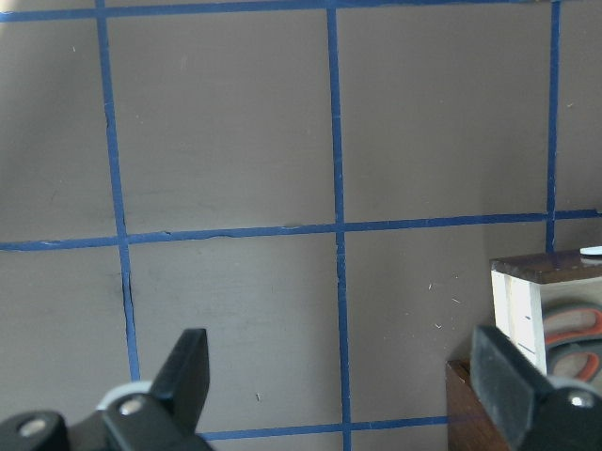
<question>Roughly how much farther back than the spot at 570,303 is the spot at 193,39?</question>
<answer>7.8cm.</answer>
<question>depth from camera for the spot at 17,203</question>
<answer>46.9cm.</answer>
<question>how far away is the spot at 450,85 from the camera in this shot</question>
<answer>47.3cm.</answer>
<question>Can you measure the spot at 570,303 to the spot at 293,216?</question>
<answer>27.4cm.</answer>
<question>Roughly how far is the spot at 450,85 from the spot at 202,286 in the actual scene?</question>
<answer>34.7cm.</answer>
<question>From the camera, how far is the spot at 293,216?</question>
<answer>48.3cm.</answer>
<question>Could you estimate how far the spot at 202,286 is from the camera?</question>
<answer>48.8cm.</answer>
